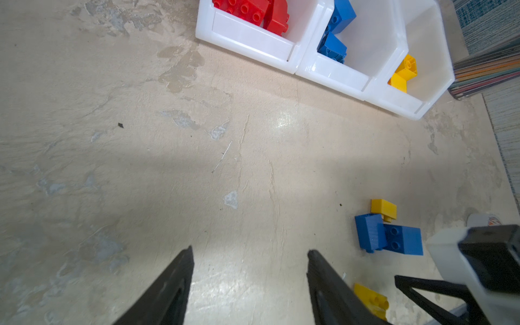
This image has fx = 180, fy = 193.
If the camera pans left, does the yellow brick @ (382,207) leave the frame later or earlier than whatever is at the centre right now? earlier
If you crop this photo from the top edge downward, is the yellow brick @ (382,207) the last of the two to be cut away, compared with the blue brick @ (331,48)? yes
